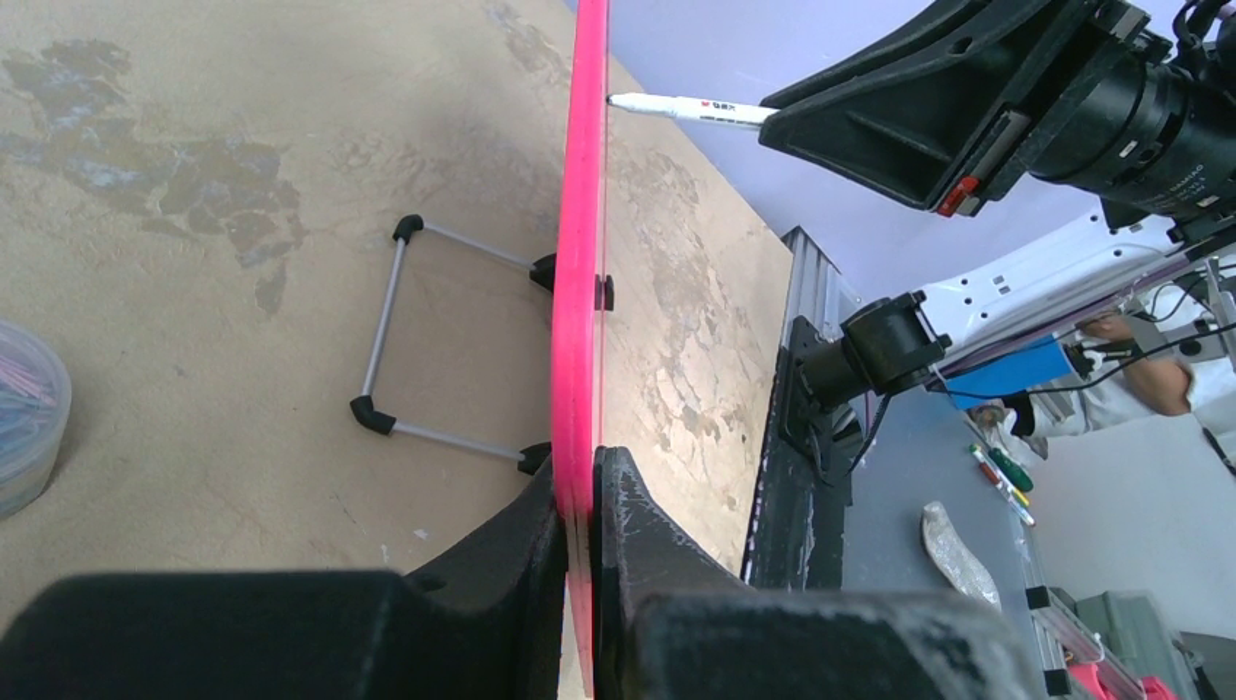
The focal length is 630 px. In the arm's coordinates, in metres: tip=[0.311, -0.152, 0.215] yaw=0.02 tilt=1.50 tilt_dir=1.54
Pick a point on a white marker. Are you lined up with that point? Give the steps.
White marker: at (679, 108)
Where the gripper would land, going straight down: (320, 630)
Gap right in the picture ≈ 0.032 m
Gap up in the picture ≈ 0.174 m
Picture right, in the arm's axes = (cos(yaw), sin(yaw)) = (cos(0.02), sin(0.02)) = (1.000, 0.020)
Picture up, in the arm's axes = (-sin(yaw), cos(yaw)) = (-0.020, 1.000)
Move = gap right × picture right + gap up × picture up = 0.032 × (1.000, 0.020) + 0.174 × (-0.020, 1.000) = (0.029, 0.175) m
Goal = tip + move = (0.311, -0.152) + (0.029, 0.175) = (0.340, 0.023) m
Distance to move = √(0.029² + 0.175²) = 0.177 m
Lined up (within 0.02 m)? 0.177 ≥ 0.02, so no
